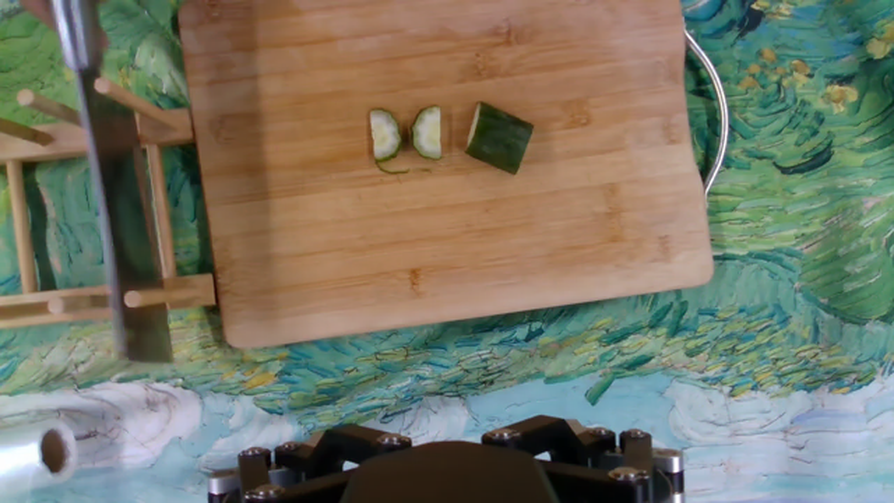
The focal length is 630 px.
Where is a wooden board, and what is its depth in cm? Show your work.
Pixel: (358, 250)
Opposite edges: (203, 176), (686, 115)
Apparent span = sqrt((686 - 203)^2 + (176 - 115)^2) = 487 px
True span ≈ 33.0 cm
Depth = focal length * true span / apparent span = 630 * 33.0 / 487 = 42.7 cm
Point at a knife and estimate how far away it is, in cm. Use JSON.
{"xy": [119, 173], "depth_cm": 36.2}
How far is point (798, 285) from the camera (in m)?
0.452
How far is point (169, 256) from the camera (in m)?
0.435
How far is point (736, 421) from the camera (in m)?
0.453
